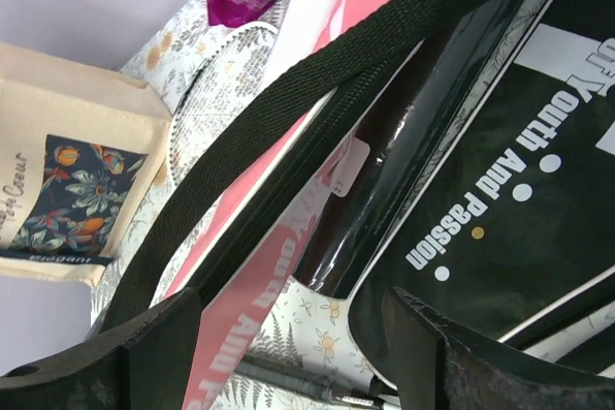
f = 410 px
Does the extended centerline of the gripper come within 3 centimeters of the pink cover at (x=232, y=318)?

No

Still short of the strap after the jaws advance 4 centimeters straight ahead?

Yes

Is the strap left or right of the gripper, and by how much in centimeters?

4.4 centimeters right

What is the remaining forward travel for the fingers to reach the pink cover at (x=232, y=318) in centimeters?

2.9 centimeters

